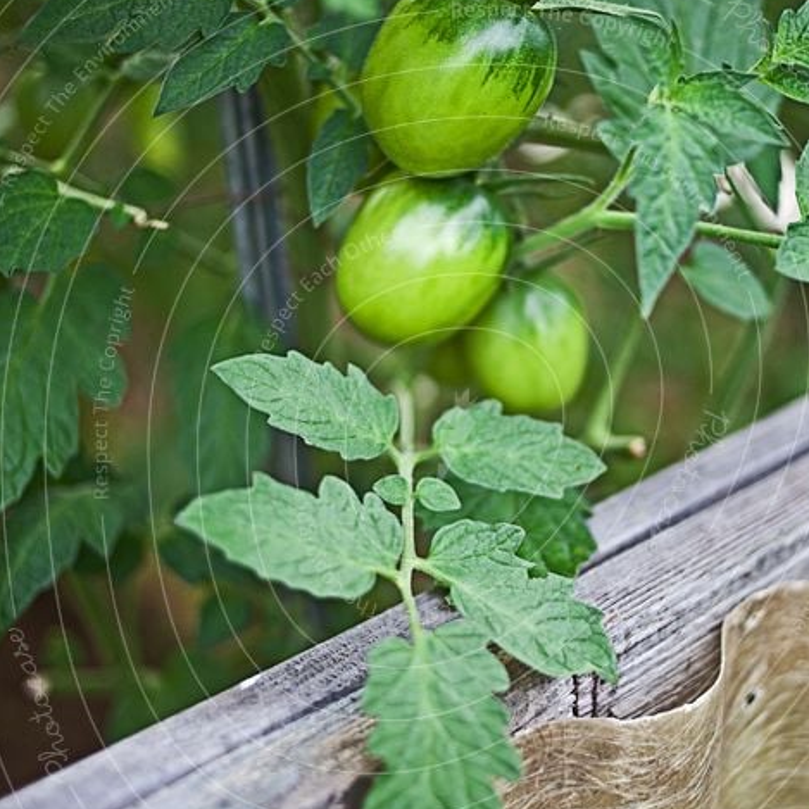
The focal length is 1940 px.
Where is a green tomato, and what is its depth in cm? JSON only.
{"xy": [456, 73], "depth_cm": 46.9}
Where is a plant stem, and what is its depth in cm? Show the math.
Location: (407, 507)
Edge pixels: (406, 385), (414, 640)
Size in pixels = sqrt((414 - 406)^2 + (640 - 385)^2) = 255 px
Physical size ≈ 6.6 cm
Distance from the camera = focal length * physical size / size in pixels = 1940 * 6.6 / 255 = 50.2 cm
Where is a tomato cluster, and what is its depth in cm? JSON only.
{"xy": [440, 204], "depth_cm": 50.2}
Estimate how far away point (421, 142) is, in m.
0.486
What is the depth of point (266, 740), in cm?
49.0
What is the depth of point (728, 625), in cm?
54.8
